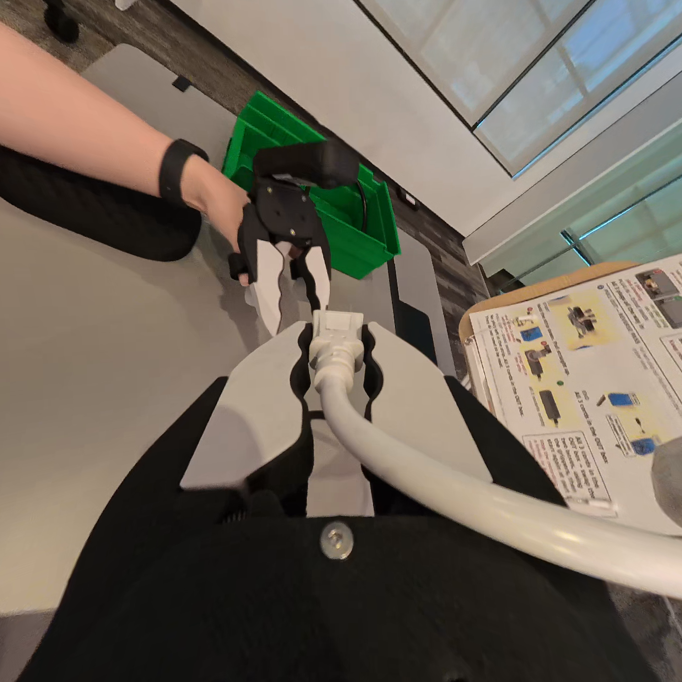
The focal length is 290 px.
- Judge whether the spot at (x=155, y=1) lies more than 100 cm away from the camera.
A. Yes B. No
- A
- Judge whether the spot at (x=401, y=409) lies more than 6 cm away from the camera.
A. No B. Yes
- B
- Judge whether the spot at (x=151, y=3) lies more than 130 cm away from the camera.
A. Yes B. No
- A
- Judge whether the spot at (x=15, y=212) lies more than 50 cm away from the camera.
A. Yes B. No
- B
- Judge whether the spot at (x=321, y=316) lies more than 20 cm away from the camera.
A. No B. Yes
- A
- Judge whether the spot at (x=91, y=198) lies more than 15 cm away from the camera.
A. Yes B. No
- A
